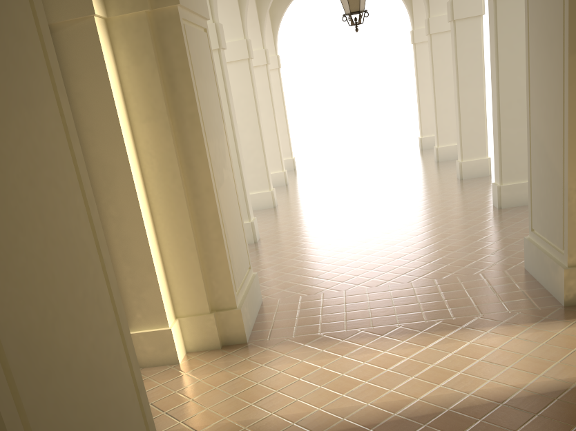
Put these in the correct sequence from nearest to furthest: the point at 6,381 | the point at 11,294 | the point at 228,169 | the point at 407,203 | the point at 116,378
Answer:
the point at 6,381
the point at 11,294
the point at 116,378
the point at 228,169
the point at 407,203

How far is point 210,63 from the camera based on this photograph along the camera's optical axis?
24.5ft

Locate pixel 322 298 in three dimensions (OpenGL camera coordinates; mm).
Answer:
(468, -1101, -8044)

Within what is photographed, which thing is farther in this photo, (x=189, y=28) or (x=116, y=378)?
(x=189, y=28)

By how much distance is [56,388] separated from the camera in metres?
2.68

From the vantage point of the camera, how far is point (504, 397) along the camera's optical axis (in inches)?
190

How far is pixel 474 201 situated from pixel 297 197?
5462 millimetres

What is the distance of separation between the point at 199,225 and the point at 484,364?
10.8 ft

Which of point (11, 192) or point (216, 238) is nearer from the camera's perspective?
point (11, 192)

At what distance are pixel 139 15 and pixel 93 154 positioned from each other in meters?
1.39

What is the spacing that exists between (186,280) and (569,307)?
4157 mm

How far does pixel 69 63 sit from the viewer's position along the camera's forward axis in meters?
6.08

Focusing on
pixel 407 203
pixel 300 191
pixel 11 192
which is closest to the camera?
pixel 11 192

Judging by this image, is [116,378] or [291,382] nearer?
[116,378]

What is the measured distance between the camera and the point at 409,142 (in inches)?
1029

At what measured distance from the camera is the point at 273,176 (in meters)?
19.5

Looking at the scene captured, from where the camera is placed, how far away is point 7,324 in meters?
2.41

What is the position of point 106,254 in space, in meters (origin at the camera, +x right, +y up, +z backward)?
(-1.06, -0.22, -3.51)

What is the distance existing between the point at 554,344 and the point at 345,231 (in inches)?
251

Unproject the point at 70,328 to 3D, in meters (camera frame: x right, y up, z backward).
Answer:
(-1.07, -0.55, -2.92)

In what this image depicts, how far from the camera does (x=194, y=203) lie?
6652 millimetres

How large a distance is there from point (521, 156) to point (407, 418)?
787 cm

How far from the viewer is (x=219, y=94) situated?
25.4 ft
